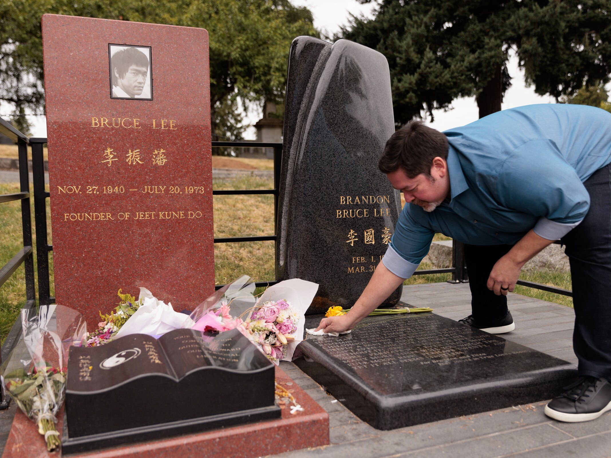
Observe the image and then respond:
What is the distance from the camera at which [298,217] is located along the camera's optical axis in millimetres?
3290

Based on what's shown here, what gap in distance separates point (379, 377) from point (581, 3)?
11.9 meters

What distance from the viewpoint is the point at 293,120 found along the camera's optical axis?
3289 mm

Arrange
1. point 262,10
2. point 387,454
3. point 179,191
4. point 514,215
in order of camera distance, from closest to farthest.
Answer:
point 387,454 → point 514,215 → point 179,191 → point 262,10

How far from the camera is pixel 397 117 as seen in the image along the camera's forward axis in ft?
40.3

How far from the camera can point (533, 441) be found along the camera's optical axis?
1.81m

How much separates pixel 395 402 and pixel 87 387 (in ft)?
3.55

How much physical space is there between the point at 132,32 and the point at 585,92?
1393 inches

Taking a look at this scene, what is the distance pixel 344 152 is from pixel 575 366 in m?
1.87

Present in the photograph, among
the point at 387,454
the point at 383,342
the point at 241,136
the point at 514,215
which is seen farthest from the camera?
the point at 241,136

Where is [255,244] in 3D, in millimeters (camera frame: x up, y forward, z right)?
(-223, 7451, -735)

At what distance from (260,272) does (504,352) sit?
3926 mm

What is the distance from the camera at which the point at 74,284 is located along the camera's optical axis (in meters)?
2.90

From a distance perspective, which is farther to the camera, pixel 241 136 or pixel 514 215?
pixel 241 136

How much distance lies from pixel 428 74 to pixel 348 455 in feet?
35.0

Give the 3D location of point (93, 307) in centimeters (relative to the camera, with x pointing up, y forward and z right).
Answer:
(-45, 293, -122)

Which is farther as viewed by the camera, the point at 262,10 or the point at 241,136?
the point at 241,136

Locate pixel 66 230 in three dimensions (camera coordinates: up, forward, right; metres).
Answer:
(-0.01, 2.85, -1.33)

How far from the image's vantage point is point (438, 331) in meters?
2.71

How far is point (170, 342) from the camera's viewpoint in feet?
6.62

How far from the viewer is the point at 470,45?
11.4 metres

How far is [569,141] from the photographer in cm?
205

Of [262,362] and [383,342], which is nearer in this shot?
[262,362]
